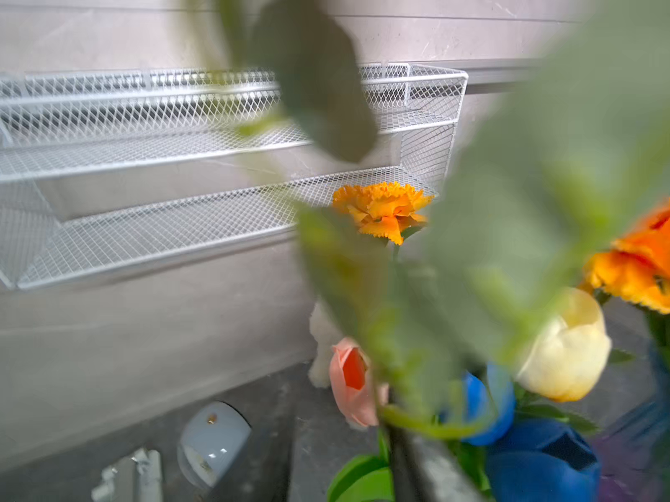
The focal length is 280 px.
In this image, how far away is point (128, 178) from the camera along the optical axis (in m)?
0.328

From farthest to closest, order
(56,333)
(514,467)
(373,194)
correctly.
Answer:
(56,333) → (373,194) → (514,467)

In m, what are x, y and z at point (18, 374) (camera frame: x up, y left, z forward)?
(-0.150, 0.413, 0.379)

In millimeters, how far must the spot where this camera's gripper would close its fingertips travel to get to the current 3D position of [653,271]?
134

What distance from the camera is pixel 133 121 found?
0.294 m

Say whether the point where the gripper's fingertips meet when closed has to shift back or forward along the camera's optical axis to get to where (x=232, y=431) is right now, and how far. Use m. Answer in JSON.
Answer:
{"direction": "forward", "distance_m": 0.232}

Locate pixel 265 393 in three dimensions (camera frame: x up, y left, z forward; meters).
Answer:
(-0.215, 0.112, 0.464)

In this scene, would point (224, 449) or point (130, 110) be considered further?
point (224, 449)

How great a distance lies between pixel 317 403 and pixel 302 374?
58 millimetres

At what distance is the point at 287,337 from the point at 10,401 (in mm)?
374

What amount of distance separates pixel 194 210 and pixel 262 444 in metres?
0.322

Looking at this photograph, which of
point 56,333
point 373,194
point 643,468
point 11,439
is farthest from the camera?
point 11,439

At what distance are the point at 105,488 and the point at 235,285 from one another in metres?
0.263

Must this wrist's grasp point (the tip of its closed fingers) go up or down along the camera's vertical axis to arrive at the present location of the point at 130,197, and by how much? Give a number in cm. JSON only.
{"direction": "up", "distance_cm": 10.7}

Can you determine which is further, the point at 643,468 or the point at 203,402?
the point at 203,402

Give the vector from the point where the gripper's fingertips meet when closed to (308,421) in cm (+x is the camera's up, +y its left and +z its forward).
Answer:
(-18.7, 4.1, 32.7)

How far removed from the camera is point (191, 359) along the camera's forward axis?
465mm

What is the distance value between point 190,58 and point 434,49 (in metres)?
0.326

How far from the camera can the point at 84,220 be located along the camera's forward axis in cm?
32.1

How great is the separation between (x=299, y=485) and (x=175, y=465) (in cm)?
16.9

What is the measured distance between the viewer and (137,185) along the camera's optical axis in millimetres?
334

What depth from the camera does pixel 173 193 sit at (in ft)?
1.151

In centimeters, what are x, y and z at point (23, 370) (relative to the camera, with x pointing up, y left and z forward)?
(-14.5, 40.7, 38.0)

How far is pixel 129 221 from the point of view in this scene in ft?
1.050

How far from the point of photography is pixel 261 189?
375mm

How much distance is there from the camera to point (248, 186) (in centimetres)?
38.0
